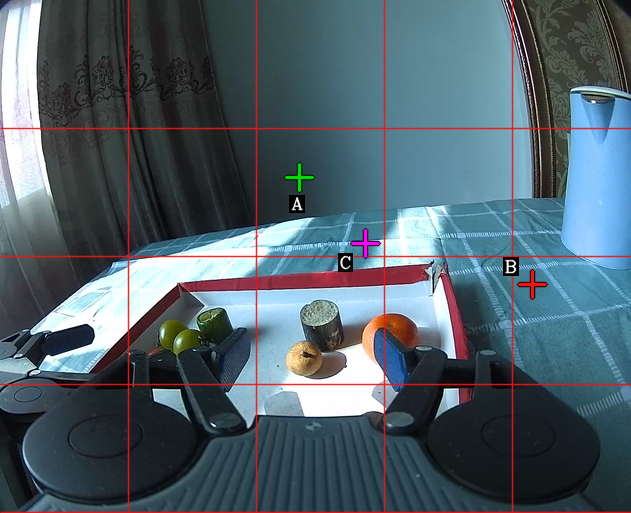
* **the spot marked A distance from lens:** 119.3 centimetres.
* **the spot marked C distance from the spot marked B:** 25.1 centimetres.
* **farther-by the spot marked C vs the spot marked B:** 18.5 centimetres.
